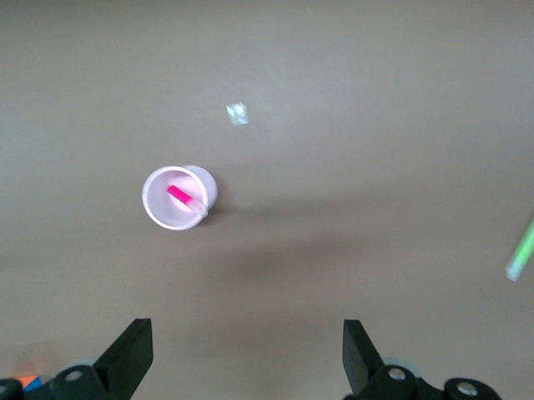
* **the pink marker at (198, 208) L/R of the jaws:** Left.
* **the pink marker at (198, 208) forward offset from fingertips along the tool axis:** 323 mm.
